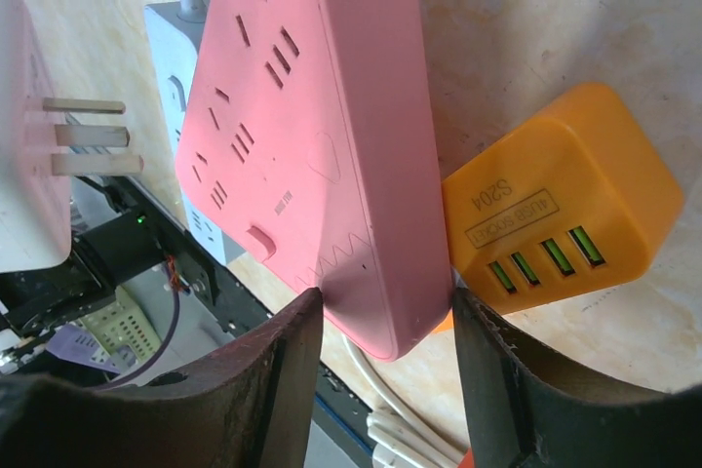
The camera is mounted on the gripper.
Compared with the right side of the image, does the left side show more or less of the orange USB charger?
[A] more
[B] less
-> [B]
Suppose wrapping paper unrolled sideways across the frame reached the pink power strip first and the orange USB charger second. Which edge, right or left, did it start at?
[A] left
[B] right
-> [A]
